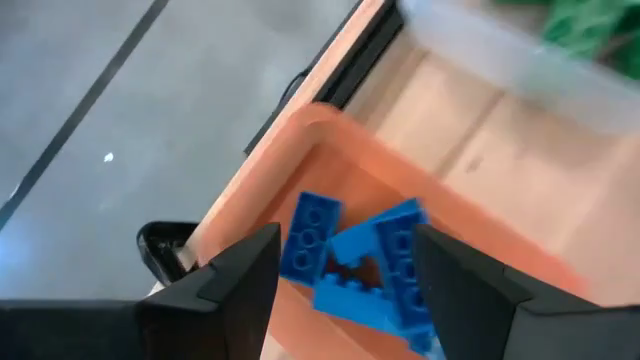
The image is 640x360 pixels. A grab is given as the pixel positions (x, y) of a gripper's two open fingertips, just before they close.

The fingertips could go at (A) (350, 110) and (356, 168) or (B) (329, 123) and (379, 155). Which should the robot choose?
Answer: A

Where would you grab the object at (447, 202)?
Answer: [[368, 178], [369, 119]]

